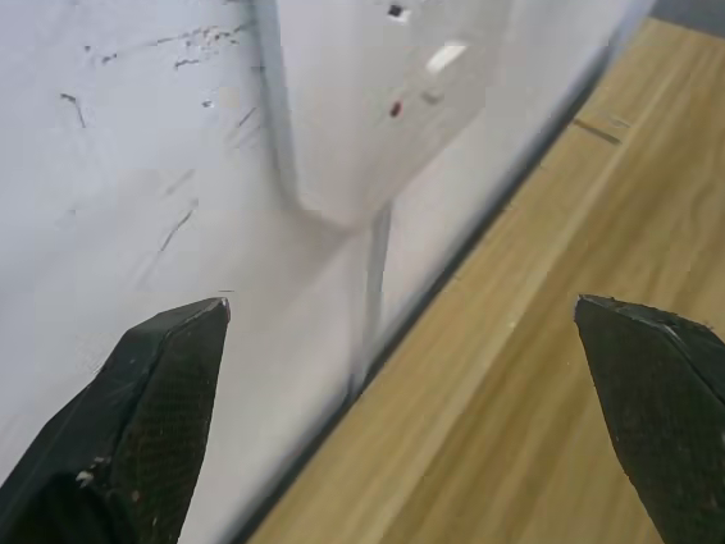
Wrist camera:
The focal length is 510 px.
Which lies at the greater depth: the surface at (662, 184) or the surface at (607, 26)?
Answer:
surface at (607, 26)
Is the surface at (135, 304) farther from the camera than the surface at (171, 456), or is it the other way around?
Answer:
surface at (135, 304)
Distance of the surface at (274, 219) from the lens, in centimeters? Leave out the unit.
Answer:
15
please estimate depth for the surface at (86, 215)
In centimeters, please. Leave out the unit.
Answer:
10
In this photo, does the surface at (32, 82) lie less than 4 centimeters from the point the shot was taken from?
Answer:
No
